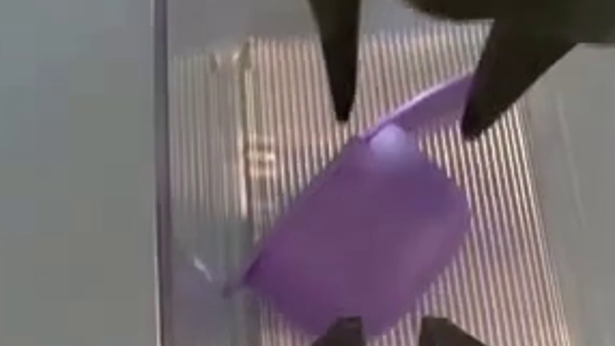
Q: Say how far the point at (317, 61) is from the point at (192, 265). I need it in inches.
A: Approximately 4.0 in.
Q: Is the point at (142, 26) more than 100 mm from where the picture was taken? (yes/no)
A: Yes.
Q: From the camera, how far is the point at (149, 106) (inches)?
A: Approximately 11.5 in.
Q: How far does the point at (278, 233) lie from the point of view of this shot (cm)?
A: Approximately 22.5 cm.
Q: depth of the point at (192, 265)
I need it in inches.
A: Approximately 10.5 in.
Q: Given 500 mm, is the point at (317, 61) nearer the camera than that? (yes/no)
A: Yes.
